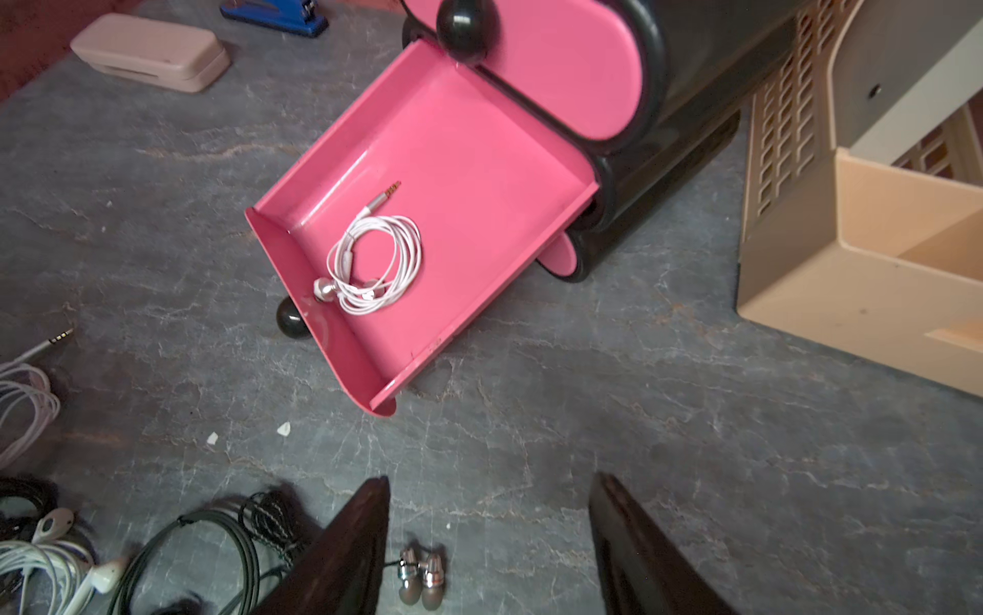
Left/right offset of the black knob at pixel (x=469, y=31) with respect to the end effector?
left 0.9 cm
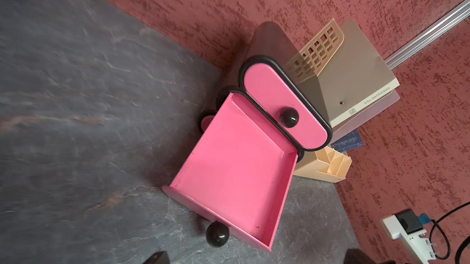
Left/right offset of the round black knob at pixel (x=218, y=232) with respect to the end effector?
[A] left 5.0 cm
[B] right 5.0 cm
A
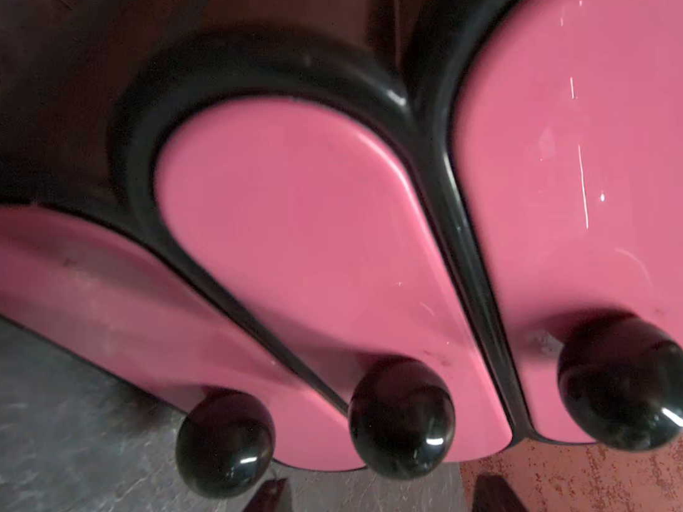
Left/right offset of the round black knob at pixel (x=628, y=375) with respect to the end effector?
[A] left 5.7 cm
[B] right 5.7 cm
B
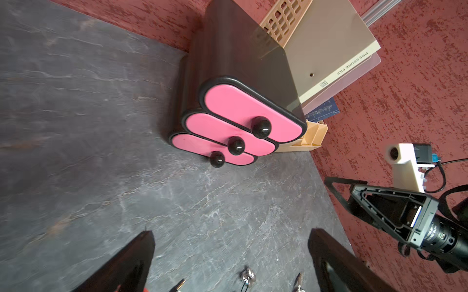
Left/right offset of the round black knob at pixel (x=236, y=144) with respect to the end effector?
right 0.7 cm
